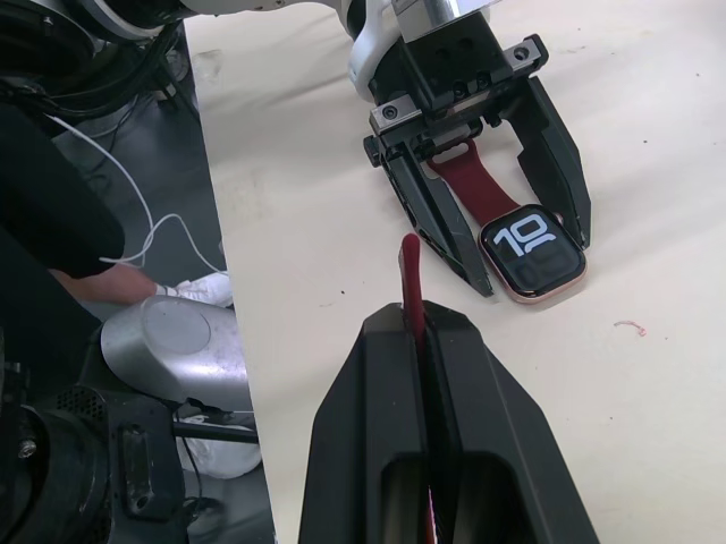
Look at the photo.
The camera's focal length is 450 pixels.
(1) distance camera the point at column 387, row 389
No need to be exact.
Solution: 7 cm
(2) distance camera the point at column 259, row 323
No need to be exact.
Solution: 21 cm
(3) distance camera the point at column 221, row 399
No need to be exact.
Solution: 38 cm
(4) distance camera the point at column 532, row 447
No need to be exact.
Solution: 6 cm
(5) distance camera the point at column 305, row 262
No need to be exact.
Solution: 22 cm
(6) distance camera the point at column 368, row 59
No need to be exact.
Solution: 20 cm
